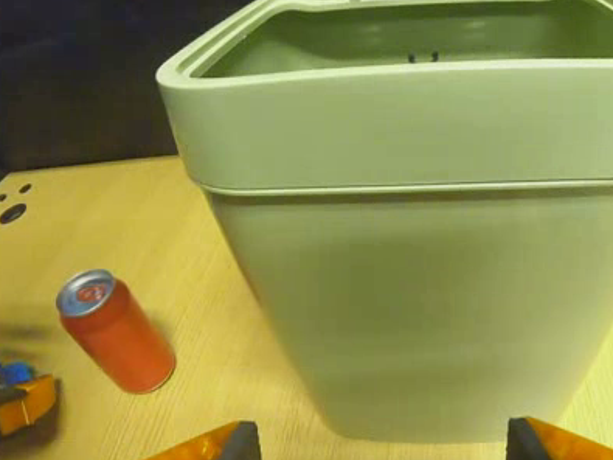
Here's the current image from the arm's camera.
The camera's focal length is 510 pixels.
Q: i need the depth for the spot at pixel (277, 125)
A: About 15.1 cm
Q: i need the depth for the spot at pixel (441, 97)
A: About 13.2 cm
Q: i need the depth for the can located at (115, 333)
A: About 35.4 cm
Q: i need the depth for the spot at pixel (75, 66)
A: About 57.4 cm
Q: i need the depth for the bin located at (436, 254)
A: About 17.9 cm
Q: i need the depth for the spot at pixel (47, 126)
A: About 68.7 cm
